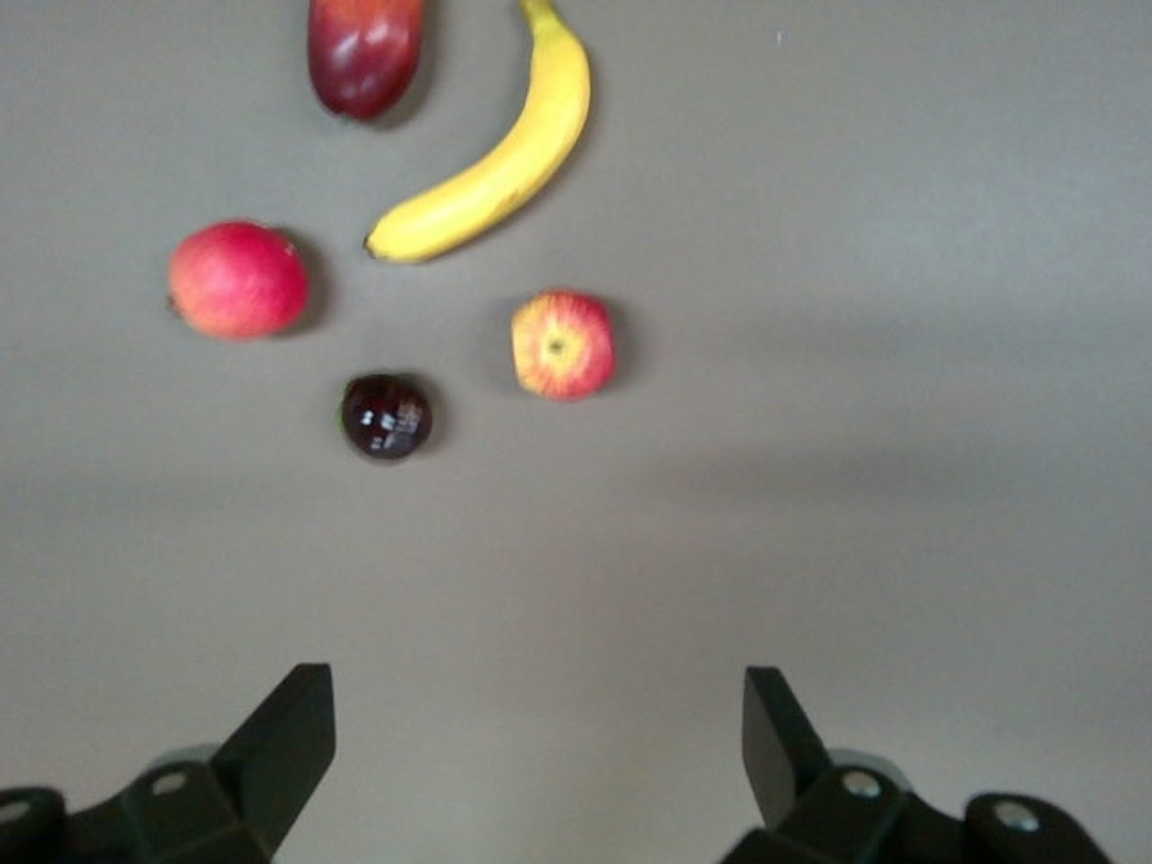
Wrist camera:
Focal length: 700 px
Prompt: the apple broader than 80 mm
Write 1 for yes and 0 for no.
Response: 0

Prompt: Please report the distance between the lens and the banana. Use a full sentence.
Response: Measured from the camera, the banana is 426 mm away.

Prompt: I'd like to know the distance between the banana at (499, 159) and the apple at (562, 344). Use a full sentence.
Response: Between the banana and the apple, the distance is 121 mm.

